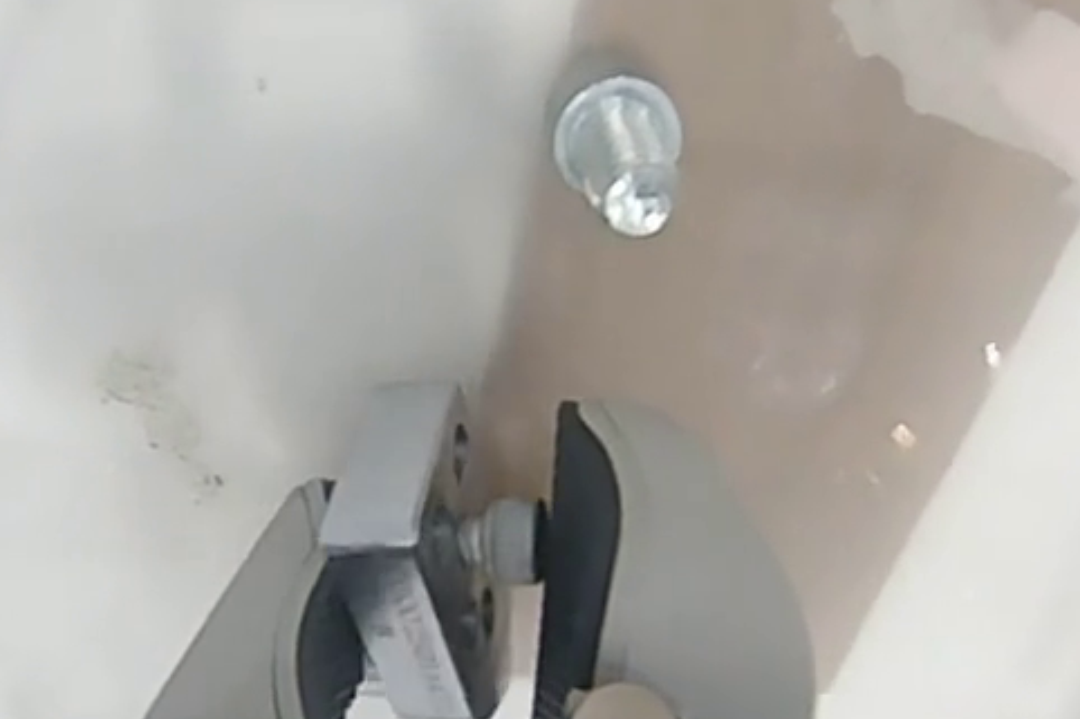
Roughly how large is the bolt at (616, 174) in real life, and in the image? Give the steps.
Physical span: about 1.4 cm
Edges: (616, 75), (616, 229)
Span in the image = 229 - 75 = 154 px
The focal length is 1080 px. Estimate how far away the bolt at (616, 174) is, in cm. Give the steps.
Distance from the camera = focal length * physical span / span in the image = 1080 * 1.4 / 154 = 9.8 cm
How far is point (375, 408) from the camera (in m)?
0.126
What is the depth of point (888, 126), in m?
0.112
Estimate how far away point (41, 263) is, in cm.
11.6
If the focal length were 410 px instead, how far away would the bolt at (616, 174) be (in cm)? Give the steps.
Distance from the camera = focal length * physical span / span in the image = 410 * 1.4 / 154 = 3.7 cm
